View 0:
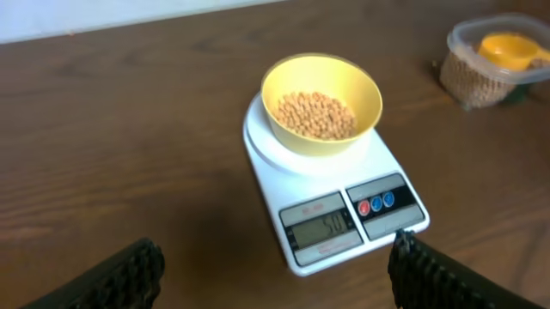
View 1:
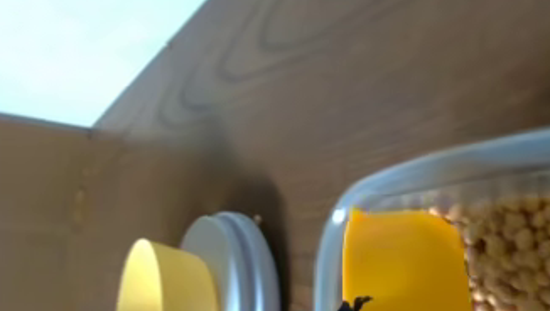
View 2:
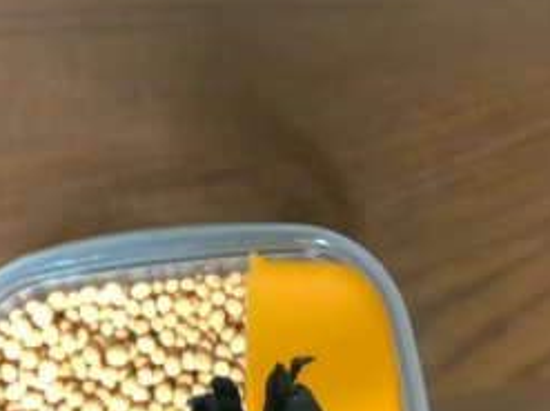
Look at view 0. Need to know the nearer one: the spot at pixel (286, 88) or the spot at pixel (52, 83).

spot at pixel (286, 88)

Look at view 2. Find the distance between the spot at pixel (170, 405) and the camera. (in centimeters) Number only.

25.5

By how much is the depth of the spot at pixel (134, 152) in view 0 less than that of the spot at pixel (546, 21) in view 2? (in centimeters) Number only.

6.3

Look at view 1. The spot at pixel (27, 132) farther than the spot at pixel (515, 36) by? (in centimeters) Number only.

91.0

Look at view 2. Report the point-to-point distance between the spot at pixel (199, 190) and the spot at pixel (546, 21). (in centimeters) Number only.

20.8

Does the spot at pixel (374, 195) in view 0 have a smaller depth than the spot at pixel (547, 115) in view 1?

No.

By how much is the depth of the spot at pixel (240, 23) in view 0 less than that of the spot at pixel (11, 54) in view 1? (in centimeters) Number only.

34.6

